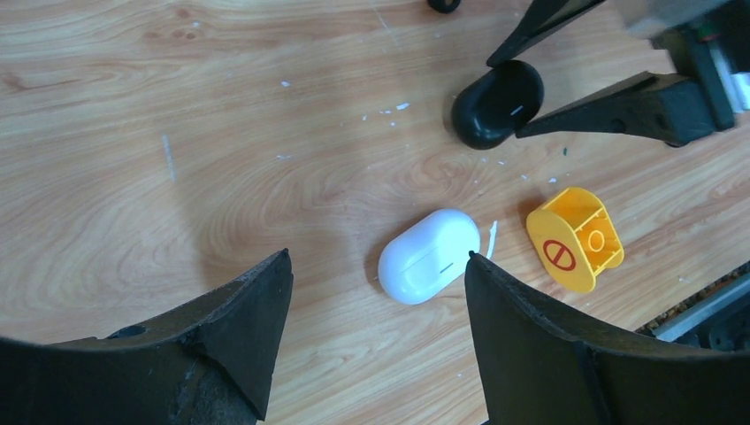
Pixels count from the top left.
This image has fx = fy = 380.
<question>Width across the glossy black oval pod at [498, 104], please.</question>
<answer>3.7 cm</answer>
<question>How big is the glossy black oval pod at [498, 104] along its longest side?</question>
<answer>It's 6.1 cm long.</answer>
<question>What does the white charging case at [425, 256] measure across?</question>
<answer>Something like 3.8 cm.</answer>
<question>How big is the white charging case at [425, 256] along its longest side?</question>
<answer>It measures roughly 6.5 cm.</answer>
<question>Please compute the straight-line distance between the glossy black oval pod at [498, 104] and the white charging case at [425, 256].</question>
<answer>It's about 9.7 cm.</answer>
